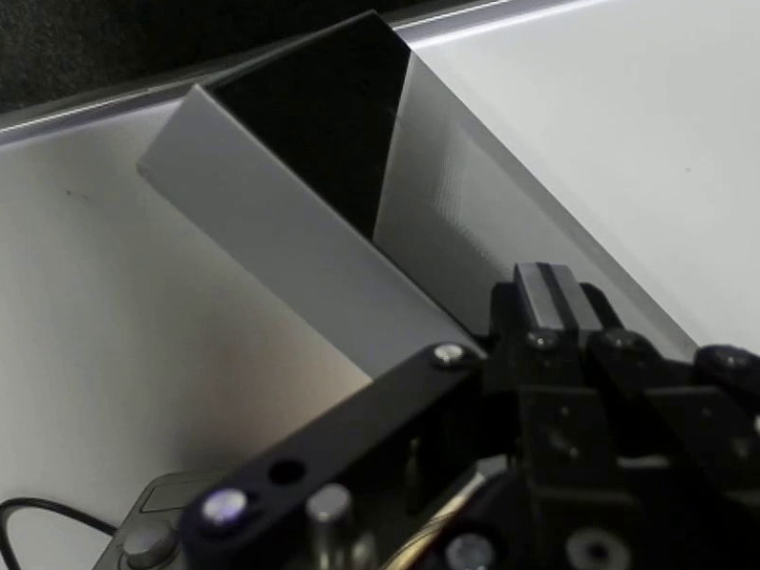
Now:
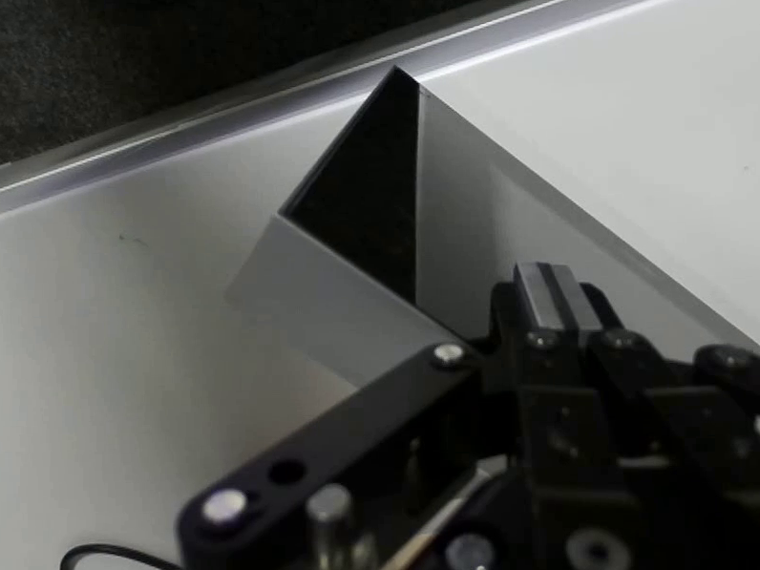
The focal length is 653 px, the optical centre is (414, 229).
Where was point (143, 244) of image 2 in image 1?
[94, 200]
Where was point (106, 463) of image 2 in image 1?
[47, 417]
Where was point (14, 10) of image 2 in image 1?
out of view
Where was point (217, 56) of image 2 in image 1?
[206, 26]
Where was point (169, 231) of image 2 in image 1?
[121, 189]
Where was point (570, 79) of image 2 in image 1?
[525, 67]
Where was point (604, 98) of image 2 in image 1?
[557, 89]
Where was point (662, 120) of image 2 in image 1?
[612, 115]
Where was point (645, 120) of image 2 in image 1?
[596, 114]
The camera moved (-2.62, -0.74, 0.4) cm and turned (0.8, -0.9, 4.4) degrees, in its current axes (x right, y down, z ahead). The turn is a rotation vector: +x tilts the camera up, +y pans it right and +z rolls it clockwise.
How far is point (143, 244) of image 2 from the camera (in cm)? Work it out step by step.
Match in image 1: (94, 200)
Lens distortion: small
With the camera's turn undone = (94, 200) rotated by (-0.8, 0.9, -4.4) degrees = (106, 233)
Parallax in x = 106 - 143 = -37 px
Pixels from centre = 106 - 414 = -308 px
Depth = (focal length × move right - pixels from centre × move ahead) / parallax = (653 × (-2.62) - (-308) × 0.4) / (-37) = (-1710.86 - (-123.2)) / (-37) = -1587.66 / (-37) = 42.9 cm
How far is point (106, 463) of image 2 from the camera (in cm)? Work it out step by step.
Match in image 1: (47, 417)
Lens distortion: small
With the camera's turn undone = (47, 417) rotated by (-0.8, 0.9, -4.4) degrees = (75, 452)
Parallax in x = 75 - 106 = -31 px
Pixels from centre = 75 - 414 = -339 px
Depth = (focal length × move right - pixels from centre × move ahead) / parallax = (653 × (-2.62) - (-339) × 0.4) / (-31) = (-1710.86 - (-135.6)) / (-31) = -1575.26 / (-31) = 50.8 cm
